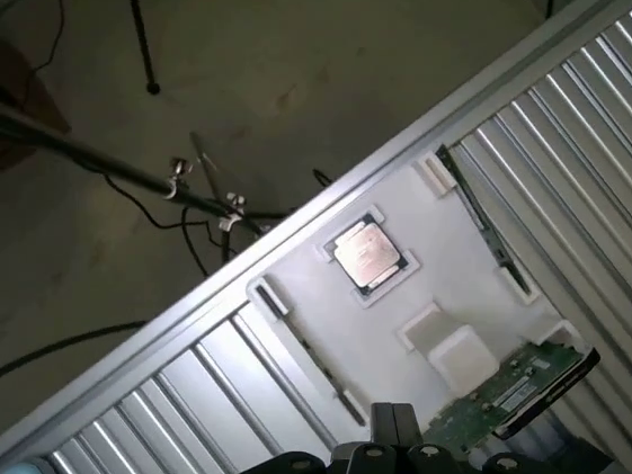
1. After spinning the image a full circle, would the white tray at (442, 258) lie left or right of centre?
right
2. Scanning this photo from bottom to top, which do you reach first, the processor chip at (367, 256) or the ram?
the ram
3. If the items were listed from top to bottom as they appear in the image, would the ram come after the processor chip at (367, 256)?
yes
